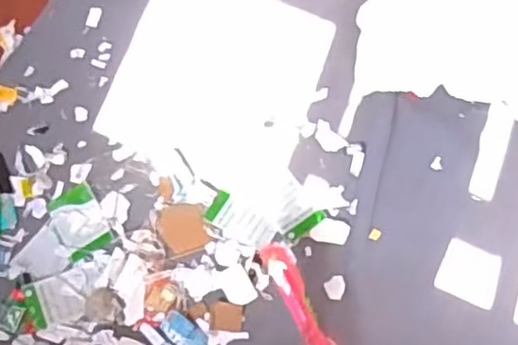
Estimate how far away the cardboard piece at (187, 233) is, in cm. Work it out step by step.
Edges: (157, 233), (208, 233)
True size ≈ 12.6 cm
Size in pixels = 208 − 157 = 51 px
Focal length ≈ 660 px
Distance from the camera = focal length × true size / size in pixels = 660 × 12.6 / 51 = 163.1 cm
